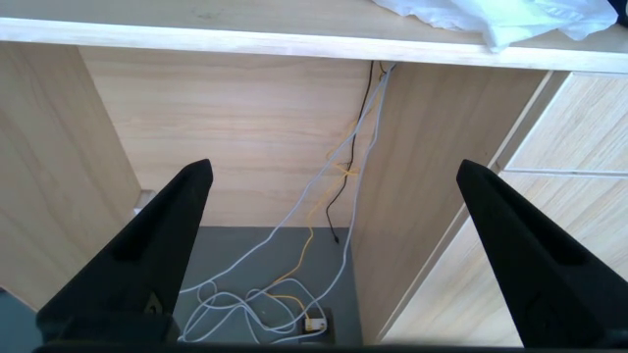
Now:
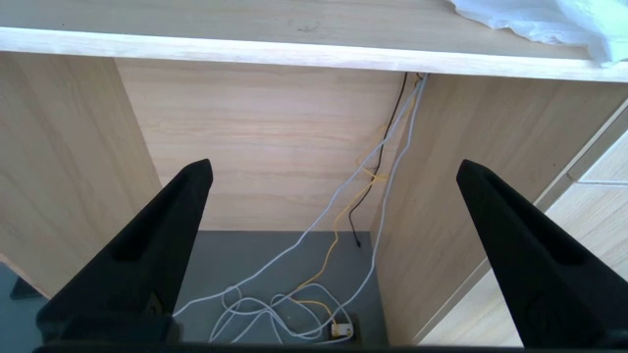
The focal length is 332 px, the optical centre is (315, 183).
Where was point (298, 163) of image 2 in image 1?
[272, 158]
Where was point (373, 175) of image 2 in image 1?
[345, 169]
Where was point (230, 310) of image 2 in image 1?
[204, 304]
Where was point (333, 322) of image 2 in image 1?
[306, 316]
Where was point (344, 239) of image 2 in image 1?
[321, 235]
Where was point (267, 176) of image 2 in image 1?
[242, 171]
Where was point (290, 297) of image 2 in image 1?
[266, 292]
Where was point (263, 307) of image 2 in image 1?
[238, 301]
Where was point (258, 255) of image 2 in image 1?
[236, 250]
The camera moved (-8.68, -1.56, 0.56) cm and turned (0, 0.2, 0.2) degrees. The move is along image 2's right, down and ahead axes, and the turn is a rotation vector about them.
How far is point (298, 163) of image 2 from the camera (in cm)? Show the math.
Match in image 1: (272, 158)
Lens distortion: small
Without the rotation = (272, 158) rotated by (0, -0.2, -0.2) degrees = (271, 158)
Disparity in x = 271 - 298 = -27 px
Pixels from centre = 271 - 315 = -44 px
Depth = (focal length * move right - pixels from centre * move ahead) / disparity = (332 * (-8.68) - (-44) * 0.56) / (-27) = (-2881.76 - (-24.64)) / (-27) = -2857.12 / (-27) = 105.8 cm
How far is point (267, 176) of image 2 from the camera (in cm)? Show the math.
Match in image 1: (242, 171)
Lens distortion: small
Without the rotation = (242, 171) rotated by (0, -0.2, -0.2) degrees = (241, 171)
Disparity in x = 241 - 267 = -26 px
Pixels from centre = 241 - 315 = -74 px
Depth = (focal length * move right - pixels from centre * move ahead) / disparity = (332 * (-8.68) - (-74) * 0.56) / (-26) = (-2881.76 - (-41.44)) / (-26) = -2840.32 / (-26) = 109.2 cm
